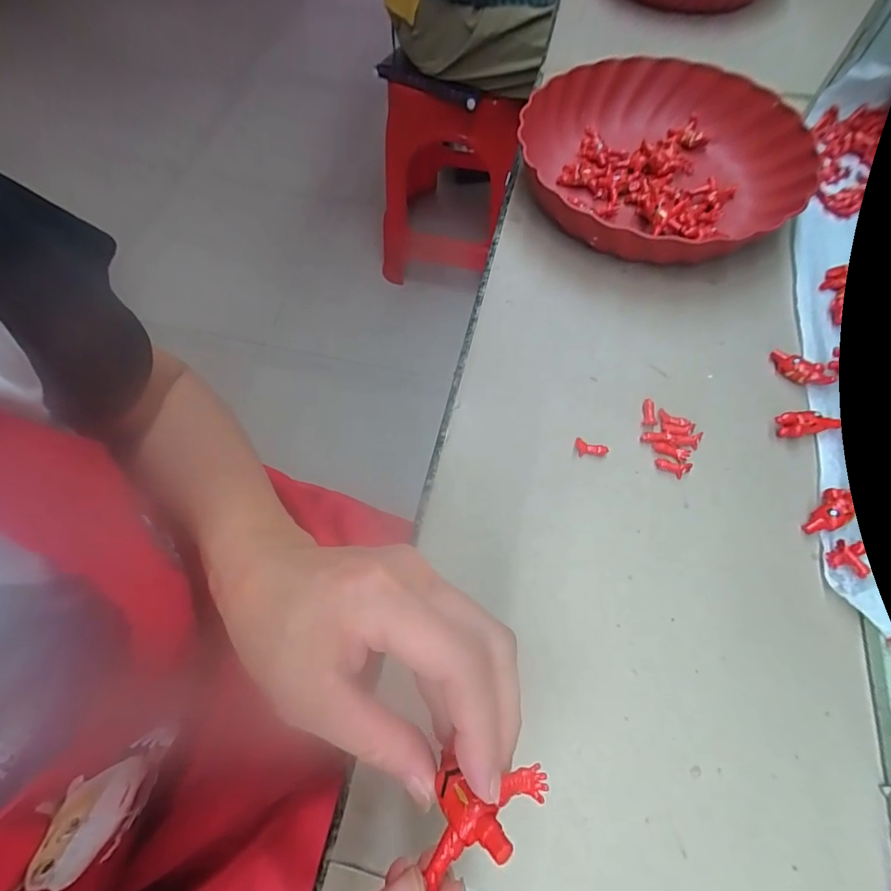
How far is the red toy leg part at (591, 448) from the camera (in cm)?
31.4
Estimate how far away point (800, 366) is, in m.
0.33
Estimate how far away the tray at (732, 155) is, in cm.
41.0
